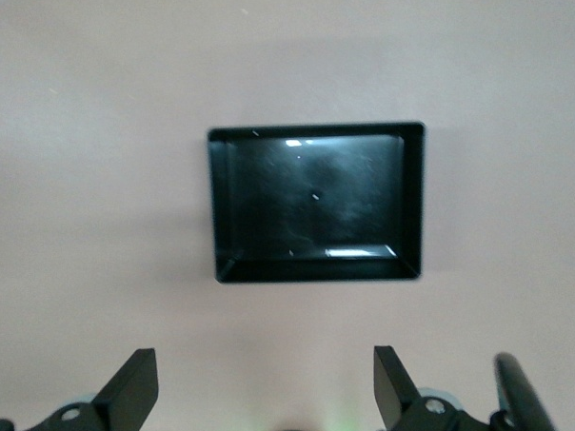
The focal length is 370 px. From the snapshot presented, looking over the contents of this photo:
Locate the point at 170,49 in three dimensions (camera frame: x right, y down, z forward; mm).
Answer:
(-199, -283, 628)

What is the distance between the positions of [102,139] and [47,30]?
0.201m

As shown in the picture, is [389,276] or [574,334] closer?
[389,276]

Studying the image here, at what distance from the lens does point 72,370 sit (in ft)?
2.452

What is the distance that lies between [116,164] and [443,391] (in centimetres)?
75.3

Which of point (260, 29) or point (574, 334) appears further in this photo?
point (574, 334)

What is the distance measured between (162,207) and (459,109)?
0.548 metres

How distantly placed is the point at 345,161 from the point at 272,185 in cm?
13.4

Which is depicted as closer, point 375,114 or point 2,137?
point 375,114

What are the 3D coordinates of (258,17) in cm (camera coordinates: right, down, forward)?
(-4.8, -32.9, 61.1)

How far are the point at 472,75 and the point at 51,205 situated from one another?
0.783 metres

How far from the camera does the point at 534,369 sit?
0.686m

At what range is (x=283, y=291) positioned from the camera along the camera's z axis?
69.2 centimetres

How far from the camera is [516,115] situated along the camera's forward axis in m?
0.612

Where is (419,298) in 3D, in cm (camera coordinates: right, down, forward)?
(24.4, 15.3, 67.7)

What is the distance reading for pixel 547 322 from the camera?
0.669 m

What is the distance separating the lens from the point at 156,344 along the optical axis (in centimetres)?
72.6

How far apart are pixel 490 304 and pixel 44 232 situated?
0.849 metres

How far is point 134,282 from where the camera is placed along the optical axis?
2.314 ft

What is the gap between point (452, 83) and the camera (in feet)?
2.001

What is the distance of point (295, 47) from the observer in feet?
2.020
